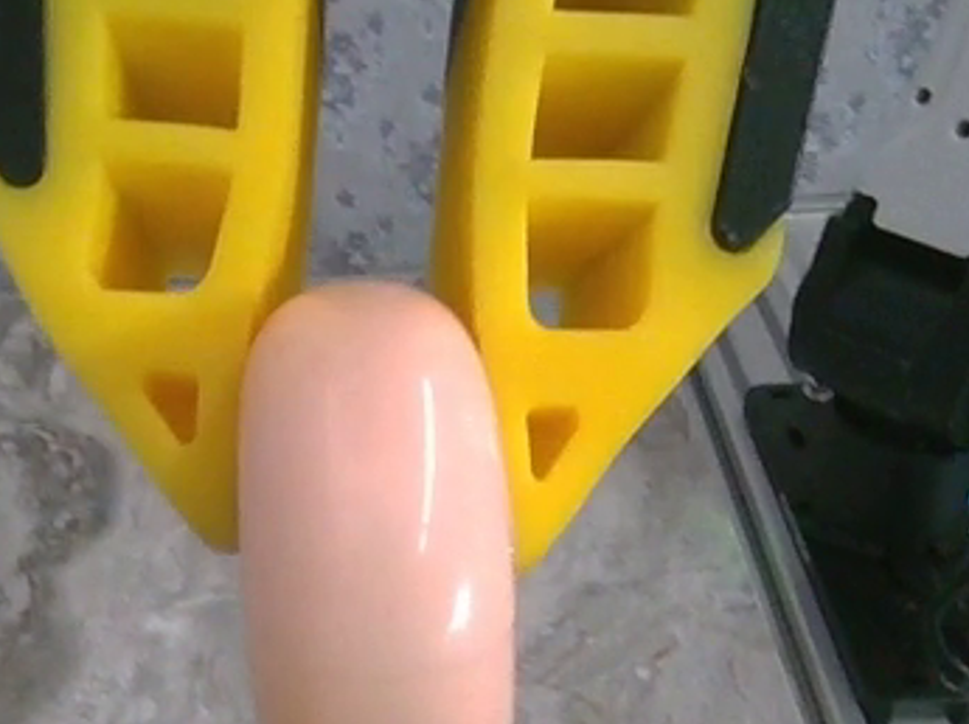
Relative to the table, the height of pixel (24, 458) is 0.0 centimeters.
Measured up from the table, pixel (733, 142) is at 30.2 centimeters.
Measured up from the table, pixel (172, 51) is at 31.0 centimeters.
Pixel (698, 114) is 30.4 centimeters above the table.
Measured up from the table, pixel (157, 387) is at 28.6 centimeters.
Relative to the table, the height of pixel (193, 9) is 31.3 centimeters.
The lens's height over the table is 33.9 centimeters.
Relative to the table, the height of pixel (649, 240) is 29.5 centimeters.
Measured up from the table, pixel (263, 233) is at 29.8 centimeters.
